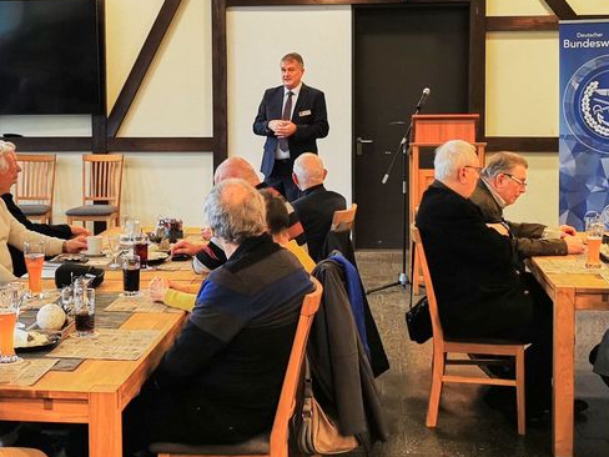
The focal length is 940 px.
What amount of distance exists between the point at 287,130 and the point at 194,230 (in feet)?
4.63

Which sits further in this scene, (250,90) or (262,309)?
(250,90)

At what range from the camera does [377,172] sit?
28.8 feet

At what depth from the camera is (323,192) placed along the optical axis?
16.4 feet

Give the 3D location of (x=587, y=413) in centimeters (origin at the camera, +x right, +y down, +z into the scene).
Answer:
(130, 85, 439)

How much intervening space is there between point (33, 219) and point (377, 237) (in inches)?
124

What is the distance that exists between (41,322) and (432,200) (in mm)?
1873

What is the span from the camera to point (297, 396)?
301cm

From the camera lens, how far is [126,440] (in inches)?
109

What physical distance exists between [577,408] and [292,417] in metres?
1.90

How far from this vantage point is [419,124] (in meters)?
7.04

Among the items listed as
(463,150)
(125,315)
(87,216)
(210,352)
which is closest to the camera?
(210,352)

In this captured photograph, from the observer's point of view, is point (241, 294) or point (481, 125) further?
point (481, 125)

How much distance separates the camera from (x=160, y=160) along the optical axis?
8.81 m

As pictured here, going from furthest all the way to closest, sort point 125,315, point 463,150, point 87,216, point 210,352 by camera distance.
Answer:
point 87,216 > point 463,150 > point 125,315 > point 210,352

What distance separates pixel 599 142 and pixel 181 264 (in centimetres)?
494

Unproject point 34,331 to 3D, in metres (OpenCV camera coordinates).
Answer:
(-0.81, 0.31, 2.78)

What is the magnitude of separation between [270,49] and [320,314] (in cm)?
594

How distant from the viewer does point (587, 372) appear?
5.08 metres

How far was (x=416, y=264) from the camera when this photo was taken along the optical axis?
6804 mm

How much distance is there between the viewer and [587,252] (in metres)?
4.23

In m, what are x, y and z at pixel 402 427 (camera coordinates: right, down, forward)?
(0.43, 0.88, 4.16)

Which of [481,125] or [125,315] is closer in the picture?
[125,315]
